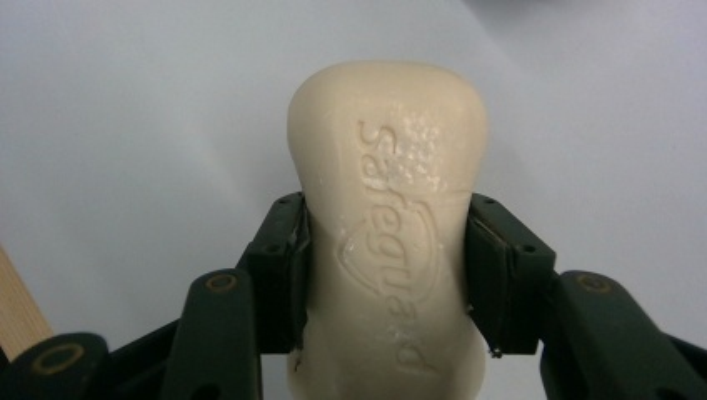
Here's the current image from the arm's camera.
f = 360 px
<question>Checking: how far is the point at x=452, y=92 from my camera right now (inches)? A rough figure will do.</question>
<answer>3in</answer>
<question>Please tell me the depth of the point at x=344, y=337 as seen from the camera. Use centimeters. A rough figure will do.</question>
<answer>8cm</answer>
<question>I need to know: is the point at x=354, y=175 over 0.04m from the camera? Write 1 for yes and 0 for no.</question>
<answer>1</answer>
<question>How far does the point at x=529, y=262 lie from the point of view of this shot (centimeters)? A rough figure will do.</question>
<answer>7cm</answer>
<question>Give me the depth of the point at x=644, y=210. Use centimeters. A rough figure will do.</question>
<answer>18cm</answer>
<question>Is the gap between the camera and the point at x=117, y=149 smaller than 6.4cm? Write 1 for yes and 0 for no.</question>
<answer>0</answer>
